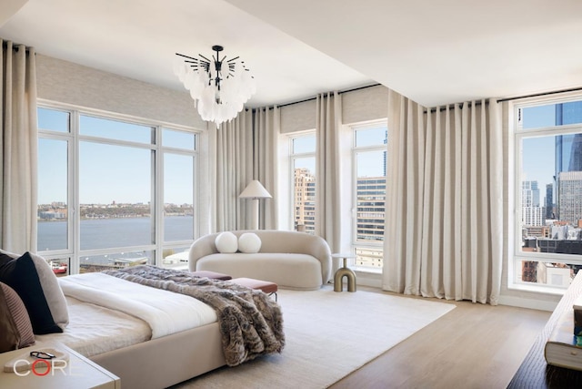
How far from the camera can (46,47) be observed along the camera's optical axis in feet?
14.3

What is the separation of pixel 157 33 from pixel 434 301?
422 centimetres

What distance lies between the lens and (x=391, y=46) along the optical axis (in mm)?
3062

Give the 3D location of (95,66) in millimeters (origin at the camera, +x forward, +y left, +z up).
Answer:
(4938, 2412, 1574)

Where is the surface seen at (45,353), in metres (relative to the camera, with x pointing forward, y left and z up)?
(1.46, 0.89, -0.58)

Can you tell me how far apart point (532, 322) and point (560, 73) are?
2386 mm

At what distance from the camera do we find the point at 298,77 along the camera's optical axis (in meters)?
5.35

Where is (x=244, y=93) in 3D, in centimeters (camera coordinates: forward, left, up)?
(395, 46, 100)

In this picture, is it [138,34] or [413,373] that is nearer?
[413,373]

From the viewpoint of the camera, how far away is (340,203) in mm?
5938

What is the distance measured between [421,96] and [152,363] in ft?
12.3

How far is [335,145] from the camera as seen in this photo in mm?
5996

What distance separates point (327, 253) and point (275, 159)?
2.02 meters

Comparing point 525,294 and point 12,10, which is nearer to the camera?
point 12,10

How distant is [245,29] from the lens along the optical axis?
12.5ft

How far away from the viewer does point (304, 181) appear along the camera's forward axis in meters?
6.84

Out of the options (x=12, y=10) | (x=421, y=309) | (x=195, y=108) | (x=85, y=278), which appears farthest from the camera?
(x=195, y=108)

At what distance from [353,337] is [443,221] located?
2231mm

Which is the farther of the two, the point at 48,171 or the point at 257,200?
the point at 257,200

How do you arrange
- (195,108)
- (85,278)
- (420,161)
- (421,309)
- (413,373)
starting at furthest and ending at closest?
(195,108) > (420,161) > (421,309) > (85,278) > (413,373)

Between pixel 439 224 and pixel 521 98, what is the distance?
170cm

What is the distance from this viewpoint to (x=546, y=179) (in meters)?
4.57

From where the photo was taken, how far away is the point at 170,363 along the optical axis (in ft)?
7.98
